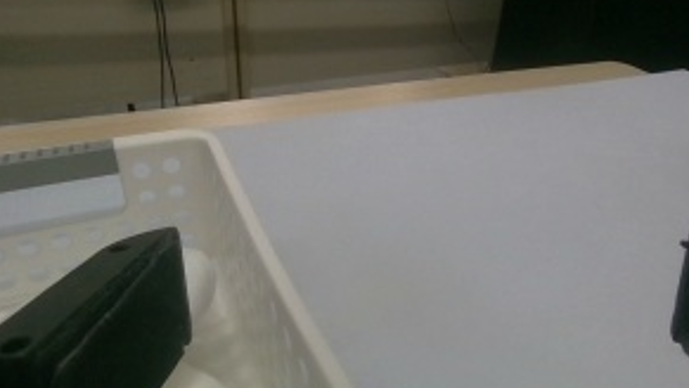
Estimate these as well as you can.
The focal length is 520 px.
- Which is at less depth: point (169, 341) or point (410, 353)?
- point (169, 341)
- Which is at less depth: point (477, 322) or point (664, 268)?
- point (477, 322)
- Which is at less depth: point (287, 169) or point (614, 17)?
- point (287, 169)
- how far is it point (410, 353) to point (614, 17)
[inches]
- approximately 49 in
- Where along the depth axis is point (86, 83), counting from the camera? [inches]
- approximately 53 in
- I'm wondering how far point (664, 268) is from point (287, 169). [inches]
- approximately 10 in
